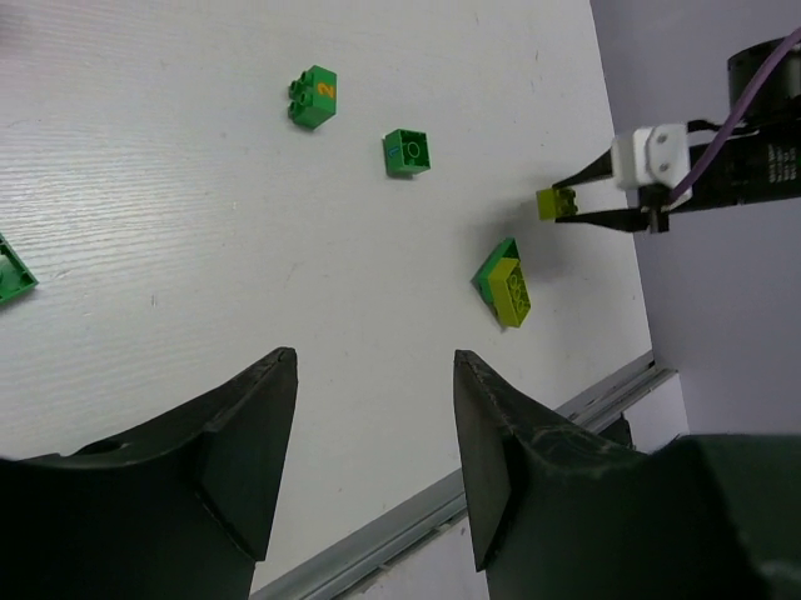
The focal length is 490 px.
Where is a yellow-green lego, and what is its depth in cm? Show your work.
Pixel: (507, 284)
Edges: (500, 258), (517, 326)
Size in the image = sqrt((517 - 500)**2 + (326 - 258)**2) = 70 px
True size ~ 6.9 cm
Distance = focal length * true size / size in the image = 490 * 6.9 / 70 = 48.3 cm
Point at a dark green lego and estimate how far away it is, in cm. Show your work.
Pixel: (313, 93)
Edges: (312, 66), (312, 129)
Size in the image = 129 - 66 = 63 px
True size ~ 4.3 cm
Distance = focal length * true size / size in the image = 490 * 4.3 / 63 = 33.4 cm
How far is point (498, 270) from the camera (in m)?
0.467
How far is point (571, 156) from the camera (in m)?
0.616
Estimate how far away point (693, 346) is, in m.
0.728
